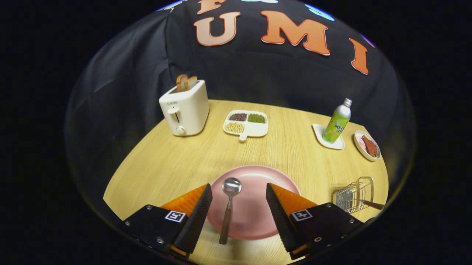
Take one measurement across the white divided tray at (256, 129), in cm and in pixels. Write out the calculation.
True size ≈ 16.1 cm
Edge pixels: (223, 124), (267, 127)
Apparent size = √((267 − 223)² + (127 − 124)²) = 44 px
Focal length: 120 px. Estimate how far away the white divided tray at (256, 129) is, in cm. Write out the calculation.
Distance from the camera = focal length × true size / apparent size = 120 × 16.1 / 44 = 43.9 cm
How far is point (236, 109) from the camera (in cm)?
55.6
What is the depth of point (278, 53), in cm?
42.8
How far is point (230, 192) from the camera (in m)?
0.236
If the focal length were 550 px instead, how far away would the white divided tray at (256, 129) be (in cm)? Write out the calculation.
Distance from the camera = focal length × true size / apparent size = 550 × 16.1 / 44 = 201.2 cm
